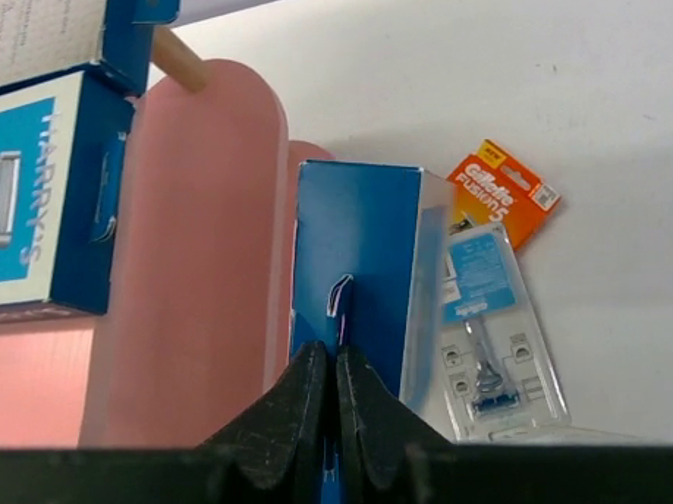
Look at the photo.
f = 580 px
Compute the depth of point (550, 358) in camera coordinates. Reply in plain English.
The camera sees point (550, 358) at a depth of 20.7 inches.
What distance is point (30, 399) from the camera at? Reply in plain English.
The depth of point (30, 399) is 10.7 inches.
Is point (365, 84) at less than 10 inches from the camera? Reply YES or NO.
NO
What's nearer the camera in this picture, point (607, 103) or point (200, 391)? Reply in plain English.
Between point (607, 103) and point (200, 391), the one more in the foreground is point (200, 391).
